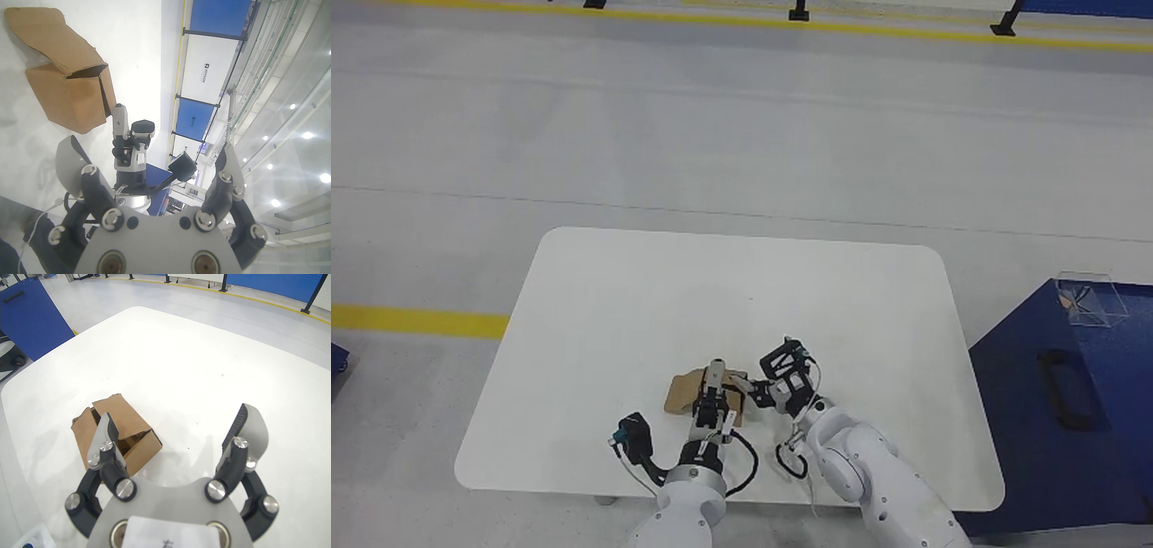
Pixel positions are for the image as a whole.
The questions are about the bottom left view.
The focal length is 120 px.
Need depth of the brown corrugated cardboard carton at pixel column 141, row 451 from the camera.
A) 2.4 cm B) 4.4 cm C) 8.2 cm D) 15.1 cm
D
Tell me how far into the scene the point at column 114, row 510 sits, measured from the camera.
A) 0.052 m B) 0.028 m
A
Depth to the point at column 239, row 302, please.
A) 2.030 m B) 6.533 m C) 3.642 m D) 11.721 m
A
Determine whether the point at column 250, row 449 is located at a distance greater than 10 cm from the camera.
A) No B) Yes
A
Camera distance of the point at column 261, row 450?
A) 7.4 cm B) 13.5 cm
A
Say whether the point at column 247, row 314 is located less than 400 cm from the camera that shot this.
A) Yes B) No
A
